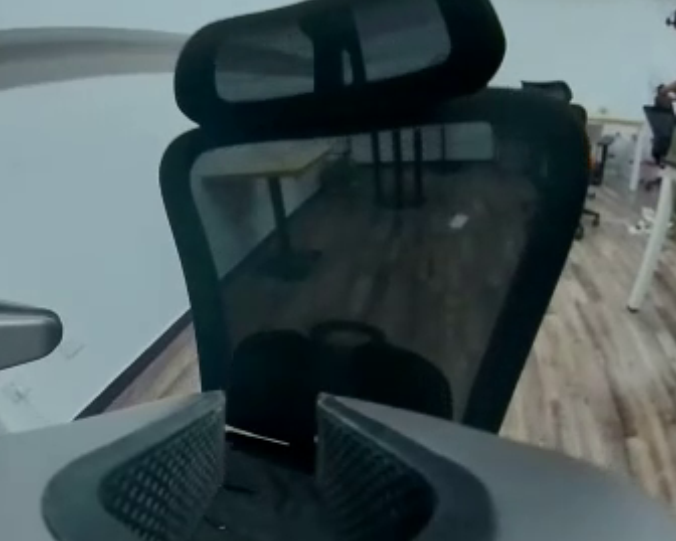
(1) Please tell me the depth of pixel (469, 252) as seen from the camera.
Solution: About 0.326 m from the camera.
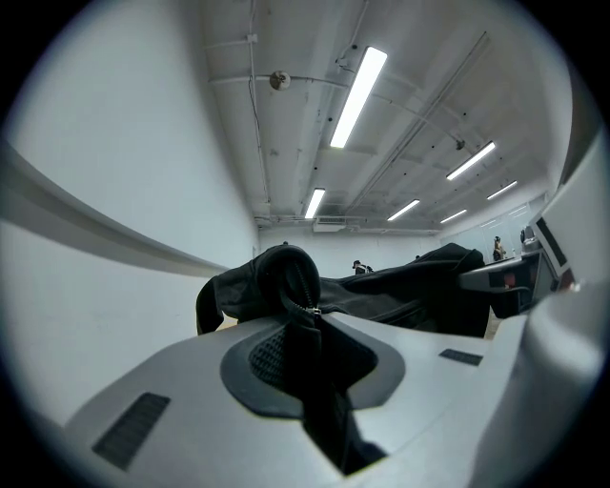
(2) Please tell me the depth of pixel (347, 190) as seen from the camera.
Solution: About 3.368 m from the camera.
